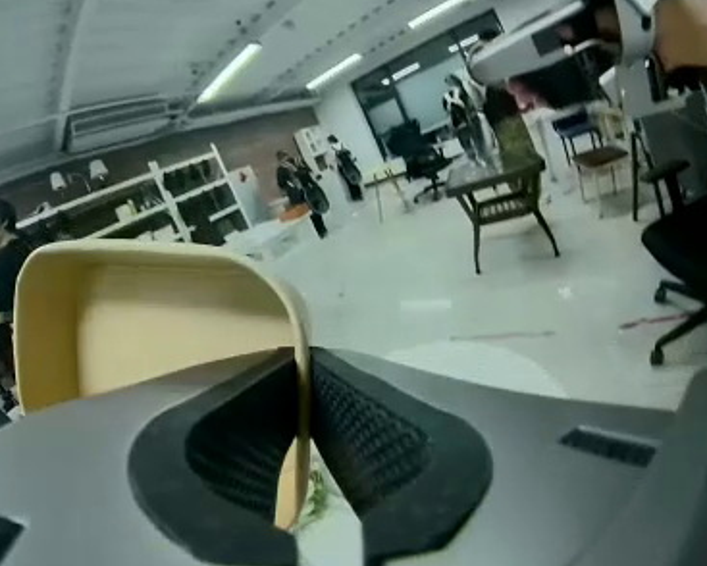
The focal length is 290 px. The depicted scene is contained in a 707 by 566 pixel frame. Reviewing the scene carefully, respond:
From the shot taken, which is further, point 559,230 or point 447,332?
point 559,230

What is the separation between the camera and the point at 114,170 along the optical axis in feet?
9.81

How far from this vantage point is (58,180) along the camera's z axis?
6.775 ft

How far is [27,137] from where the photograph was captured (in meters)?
1.78

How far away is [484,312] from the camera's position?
1.81 m

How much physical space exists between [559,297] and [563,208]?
1224 mm

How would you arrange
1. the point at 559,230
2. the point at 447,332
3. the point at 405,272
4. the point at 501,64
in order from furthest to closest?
the point at 405,272 → the point at 559,230 → the point at 447,332 → the point at 501,64

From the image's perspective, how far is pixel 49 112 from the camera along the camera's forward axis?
171.1 centimetres

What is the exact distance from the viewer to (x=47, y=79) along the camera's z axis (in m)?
1.29

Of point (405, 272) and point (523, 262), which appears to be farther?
point (405, 272)

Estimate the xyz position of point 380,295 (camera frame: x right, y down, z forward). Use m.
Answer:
(0.223, 0.106, 2.494)

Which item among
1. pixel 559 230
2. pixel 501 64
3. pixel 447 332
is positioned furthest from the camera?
pixel 559 230

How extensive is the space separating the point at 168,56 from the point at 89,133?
1363 millimetres

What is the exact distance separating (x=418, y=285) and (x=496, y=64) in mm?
2253

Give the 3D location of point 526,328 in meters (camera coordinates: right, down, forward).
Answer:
(0.929, 0.274, 1.551)

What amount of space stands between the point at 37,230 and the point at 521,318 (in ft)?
13.97

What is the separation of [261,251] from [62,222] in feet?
8.02

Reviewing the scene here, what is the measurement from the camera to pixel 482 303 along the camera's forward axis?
1893mm

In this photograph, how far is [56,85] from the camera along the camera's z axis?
4.696 ft

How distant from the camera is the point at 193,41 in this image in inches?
81.42

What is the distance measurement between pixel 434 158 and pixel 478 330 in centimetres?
308.3

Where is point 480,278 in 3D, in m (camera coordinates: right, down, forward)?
(0.919, -0.009, 2.124)
